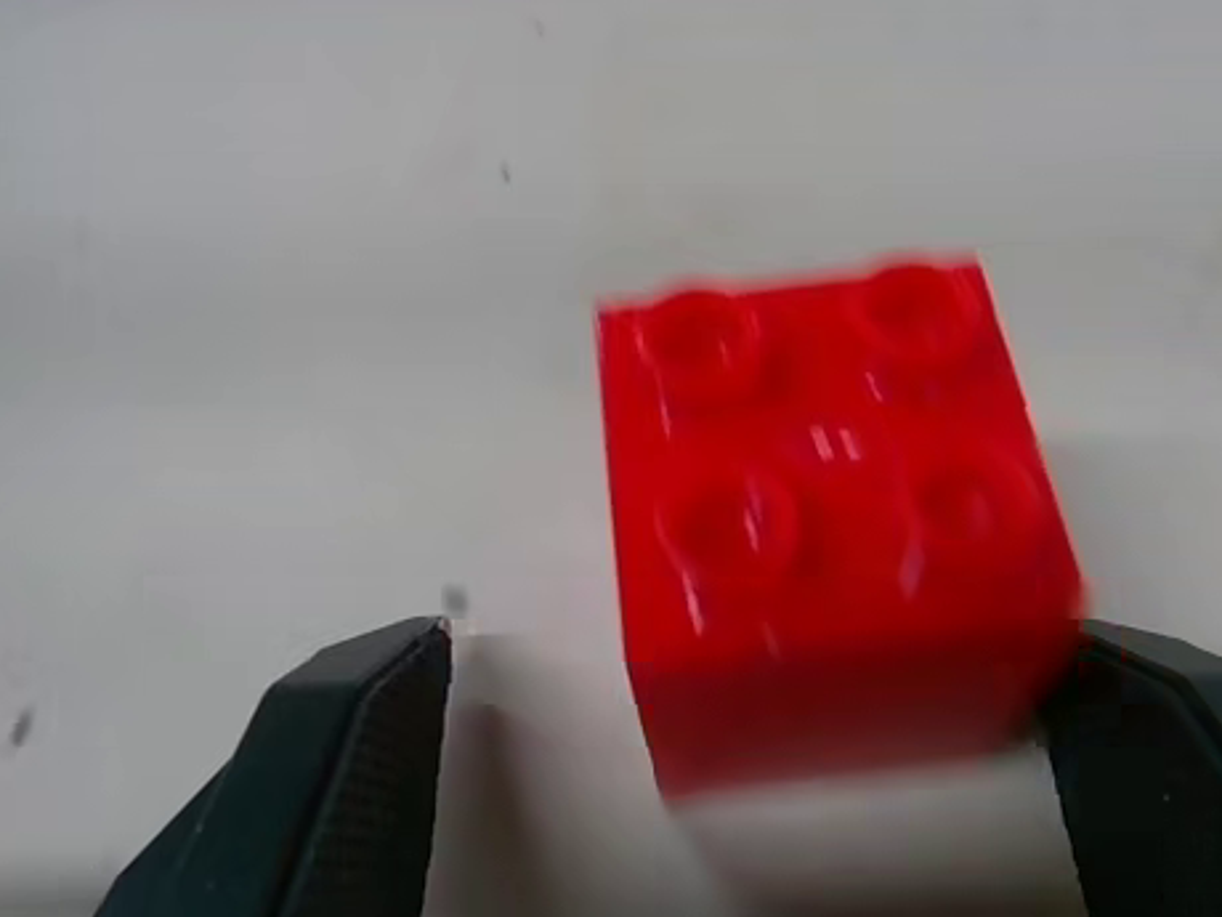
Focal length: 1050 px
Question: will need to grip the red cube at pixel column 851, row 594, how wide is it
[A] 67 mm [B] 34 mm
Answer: B

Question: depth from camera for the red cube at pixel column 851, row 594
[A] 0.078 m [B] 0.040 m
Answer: A

